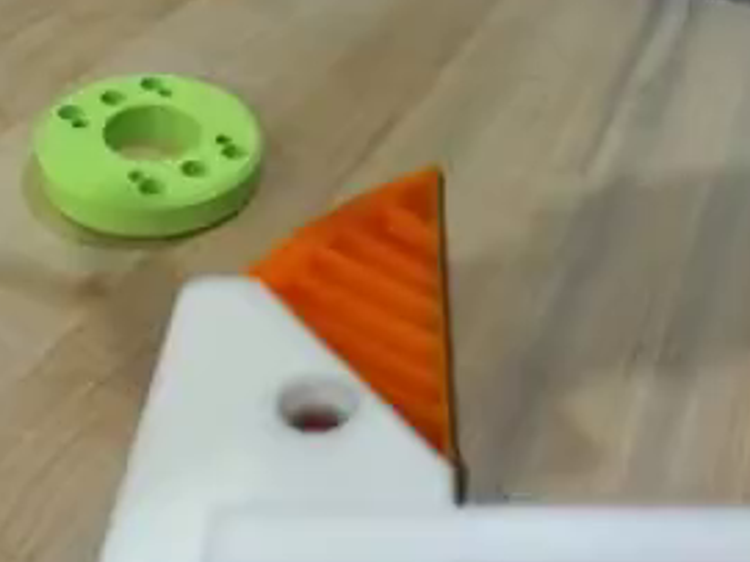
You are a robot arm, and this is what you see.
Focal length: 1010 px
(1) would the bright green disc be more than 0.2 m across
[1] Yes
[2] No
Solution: 2
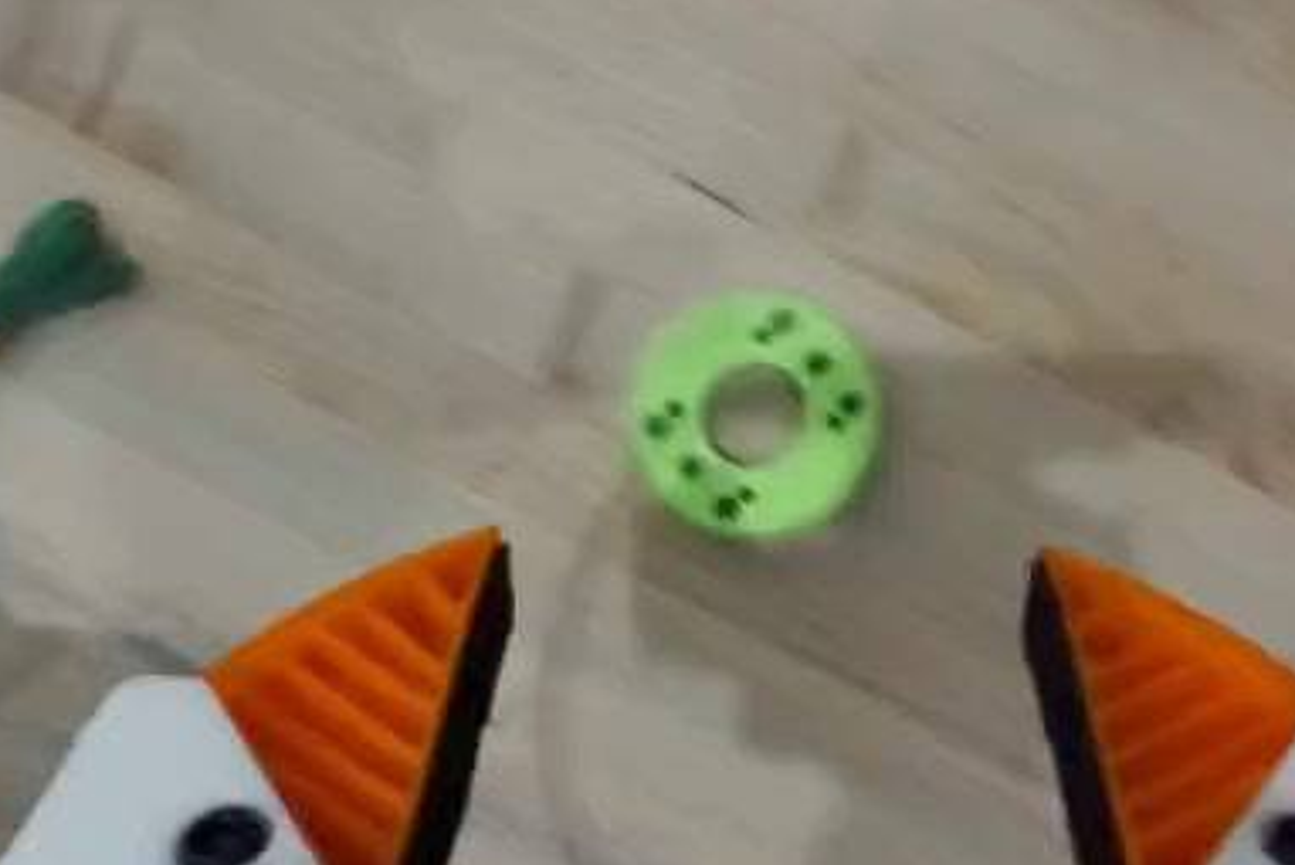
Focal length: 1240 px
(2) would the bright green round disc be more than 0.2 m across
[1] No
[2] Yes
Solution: 1
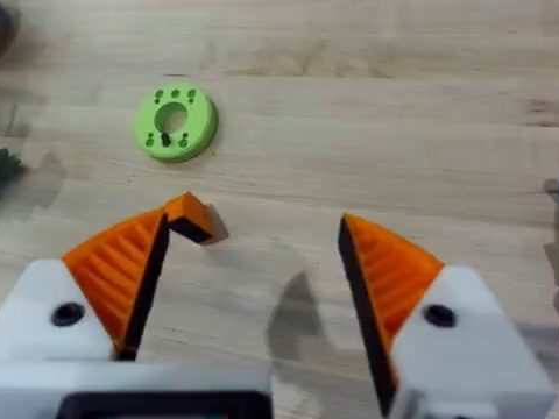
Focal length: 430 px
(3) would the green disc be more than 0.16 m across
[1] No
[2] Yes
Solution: 1
